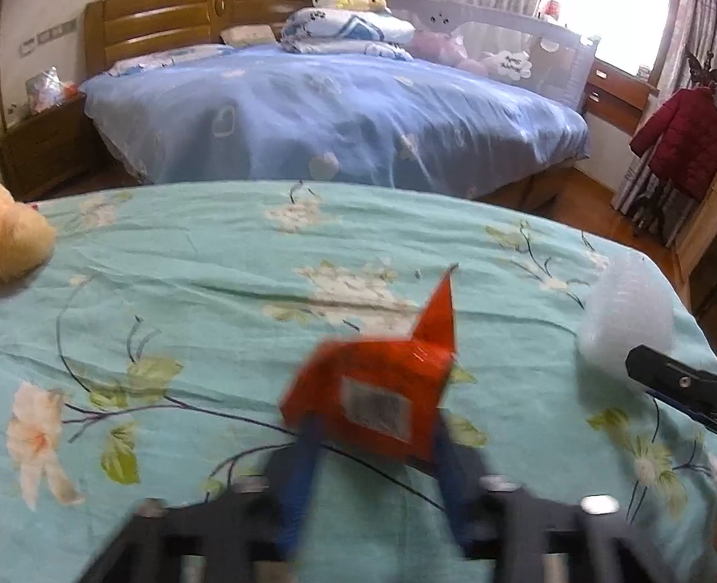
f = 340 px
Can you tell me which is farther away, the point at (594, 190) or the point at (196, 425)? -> point at (594, 190)
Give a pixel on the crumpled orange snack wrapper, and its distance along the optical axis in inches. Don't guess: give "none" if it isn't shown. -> (380, 390), 4 in
